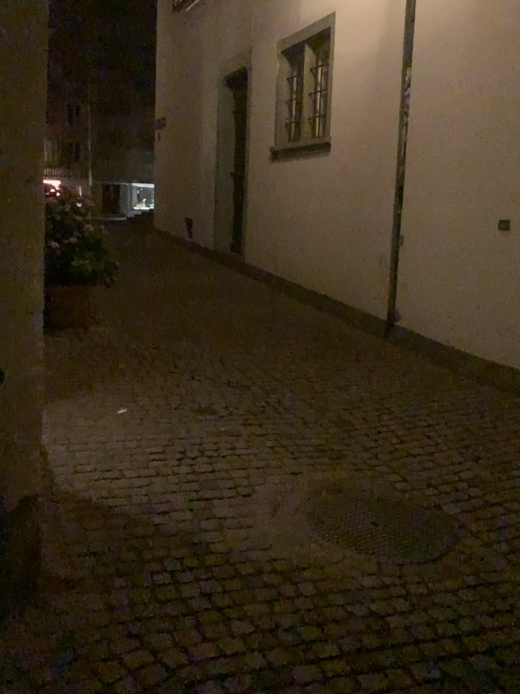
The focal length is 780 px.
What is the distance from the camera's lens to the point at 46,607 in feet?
9.30

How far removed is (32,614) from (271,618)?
84 centimetres

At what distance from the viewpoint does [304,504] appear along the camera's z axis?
3898 mm

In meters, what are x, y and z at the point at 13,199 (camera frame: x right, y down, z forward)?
(-0.79, -0.48, 2.49)

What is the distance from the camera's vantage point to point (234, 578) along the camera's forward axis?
10.3 feet

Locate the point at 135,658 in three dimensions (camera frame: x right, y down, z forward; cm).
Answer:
(-40, 101, 260)

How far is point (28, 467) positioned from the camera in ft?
9.36

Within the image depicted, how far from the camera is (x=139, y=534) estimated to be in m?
3.43

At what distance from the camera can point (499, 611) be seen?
3052mm

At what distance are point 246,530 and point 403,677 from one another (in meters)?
1.13

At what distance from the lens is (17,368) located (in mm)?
2626

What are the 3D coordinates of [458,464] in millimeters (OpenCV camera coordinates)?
(1115, 653, 4442)

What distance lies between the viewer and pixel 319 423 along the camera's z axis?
5.01m

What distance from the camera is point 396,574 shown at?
329 centimetres
